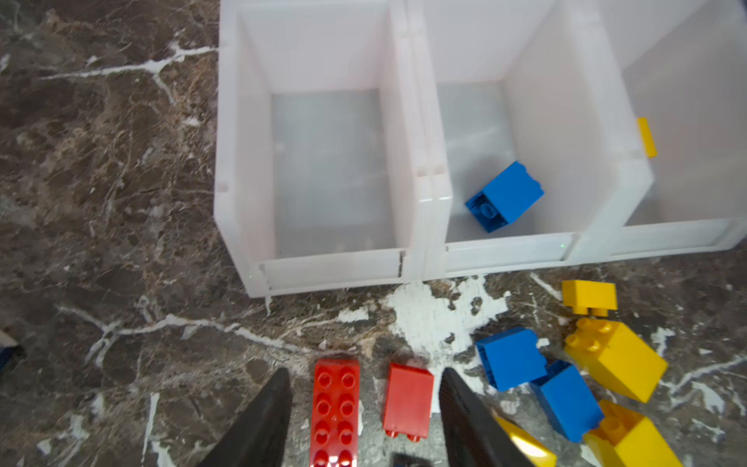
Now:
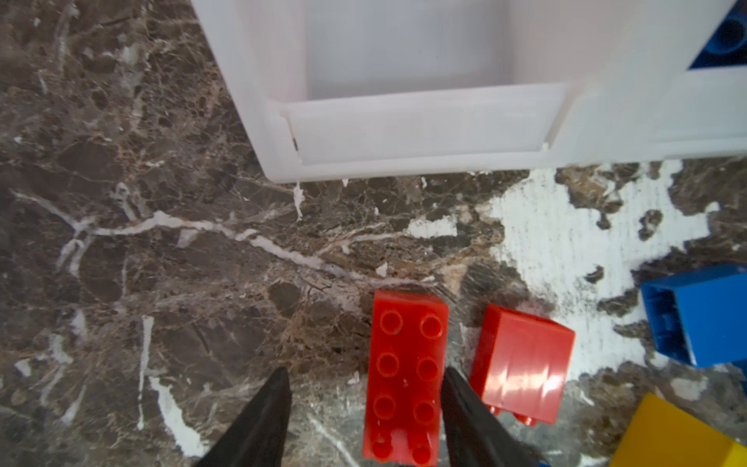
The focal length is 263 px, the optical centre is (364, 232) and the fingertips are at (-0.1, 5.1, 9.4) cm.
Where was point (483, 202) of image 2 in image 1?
[383, 297]
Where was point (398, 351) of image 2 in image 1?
[329, 399]
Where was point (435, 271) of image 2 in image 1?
[356, 343]
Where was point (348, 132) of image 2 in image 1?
[296, 273]
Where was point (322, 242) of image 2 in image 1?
[283, 329]
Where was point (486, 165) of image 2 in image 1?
[376, 283]
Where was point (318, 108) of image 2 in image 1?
[279, 263]
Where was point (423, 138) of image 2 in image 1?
[336, 274]
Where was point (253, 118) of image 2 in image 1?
[242, 267]
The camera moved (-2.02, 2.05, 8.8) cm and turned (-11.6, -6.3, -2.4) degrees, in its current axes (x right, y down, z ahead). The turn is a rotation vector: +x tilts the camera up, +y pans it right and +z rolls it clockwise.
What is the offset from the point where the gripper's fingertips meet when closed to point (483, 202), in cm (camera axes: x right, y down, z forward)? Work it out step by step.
In image 1: (383, 297)
Lens distortion: small
With the camera's turn undone = (383, 297) rotated by (11.6, 6.3, 2.4) degrees = (410, 244)
Disparity in x = 410 − 483 = -73 px
Pixels from centre = 410 − 364 = 46 px
Depth = (focal length × move right − pixels from centre × move ahead) / disparity = (263 × (-2.02) − 46 × 8.8) / (-73) = (-531.26 − 404.8) / (-73) = -936.06 / (-73) = 12.8 cm
Right of the camera = (x − centre x) × depth / focal length = (483 − 364) × 12.8 / 263 = 5.8 cm
Down from the camera = (y − centre y) × depth / focal length = (202 − 232) × 12.8 / 263 = -1.5 cm
From the fingertips = (right, down, depth) − fingertips = (5.8, -1.5, 12.8) − (-0.1, 5.1, 9.4) = (5.9, -6.6, 3.4) cm
Between the fingers? no
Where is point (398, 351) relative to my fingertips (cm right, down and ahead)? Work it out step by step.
In image 1: (329, 399)
Lens distortion: small
With the camera's turn undone = (329, 399) rotated by (11.6, 6.3, 2.4) degrees = (355, 330)
Disparity in x = 355 − 398 = -43 px
Pixels from centre = 355 − 364 = -9 px
Depth = (focal length × move right − pixels from centre × move ahead) / disparity = (263 × (-2.02) − (-9) × 8.8) / (-43) = (-531.26 − (-79.2)) / (-43) = -452.06 / (-43) = 10.5 cm
Right of the camera ≈ 1.4 cm
Down from the camera ≈ 4.4 cm
From the fingertips = (right, down, depth) − fingertips = (1.4, 4.4, 10.5) − (-0.1, 5.1, 9.4) = (1.5, -0.7, 1.1) cm
Between the fingers? maybe
